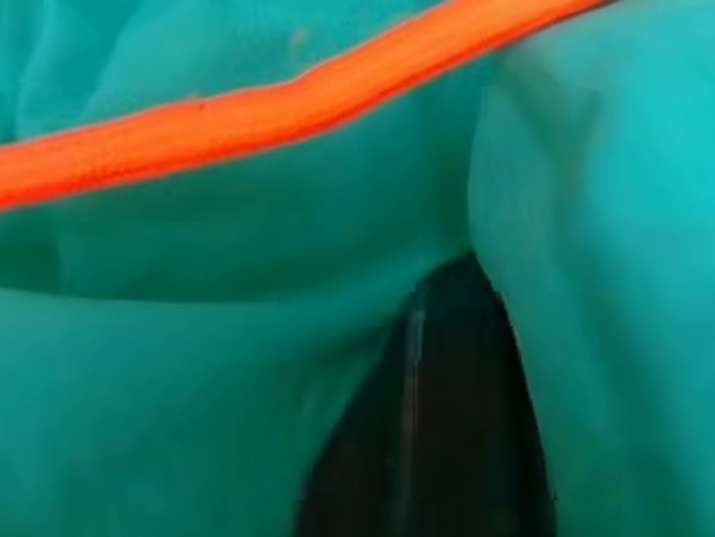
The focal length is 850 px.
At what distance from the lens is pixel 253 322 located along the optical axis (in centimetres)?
8.5

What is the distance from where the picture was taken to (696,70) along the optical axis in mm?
57

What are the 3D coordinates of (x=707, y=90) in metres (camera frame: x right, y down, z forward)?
(0.025, -0.013, 0.057)

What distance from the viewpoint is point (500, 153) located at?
0.066 metres

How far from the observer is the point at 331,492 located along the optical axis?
0.214 ft

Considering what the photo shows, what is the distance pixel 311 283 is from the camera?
0.086 metres

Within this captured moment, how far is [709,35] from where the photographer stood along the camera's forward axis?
5.8 centimetres

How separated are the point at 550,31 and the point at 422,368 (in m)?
0.028

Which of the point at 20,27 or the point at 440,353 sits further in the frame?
the point at 20,27

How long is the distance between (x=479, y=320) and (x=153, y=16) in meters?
0.047

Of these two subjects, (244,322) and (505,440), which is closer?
(505,440)

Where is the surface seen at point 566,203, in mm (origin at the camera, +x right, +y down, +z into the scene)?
(15, -5, 59)

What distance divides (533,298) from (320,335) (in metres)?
0.027

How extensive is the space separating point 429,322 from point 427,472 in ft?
0.039

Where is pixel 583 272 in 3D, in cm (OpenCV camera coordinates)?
(1.6, 0.0, 5.9)

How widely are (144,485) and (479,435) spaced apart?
3.5 cm

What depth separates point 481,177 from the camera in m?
0.069

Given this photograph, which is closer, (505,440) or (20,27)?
(505,440)

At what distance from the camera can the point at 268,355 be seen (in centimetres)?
8.4

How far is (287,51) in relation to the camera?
0.275 ft

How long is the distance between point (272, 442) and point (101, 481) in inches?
0.60
